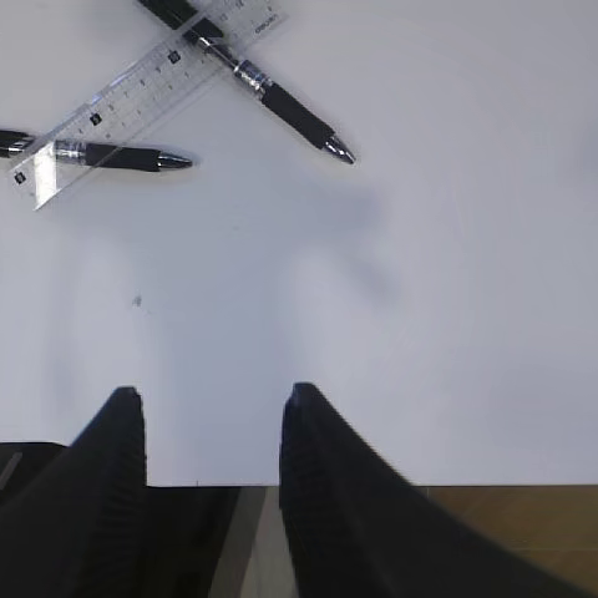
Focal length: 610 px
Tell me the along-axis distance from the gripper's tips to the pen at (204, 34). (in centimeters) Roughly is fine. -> 22 cm
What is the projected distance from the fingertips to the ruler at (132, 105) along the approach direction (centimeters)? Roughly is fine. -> 21 cm
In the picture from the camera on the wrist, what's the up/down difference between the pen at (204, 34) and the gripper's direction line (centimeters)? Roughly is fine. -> up: 6 cm
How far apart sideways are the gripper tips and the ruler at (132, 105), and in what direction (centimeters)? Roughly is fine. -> left: 3 cm
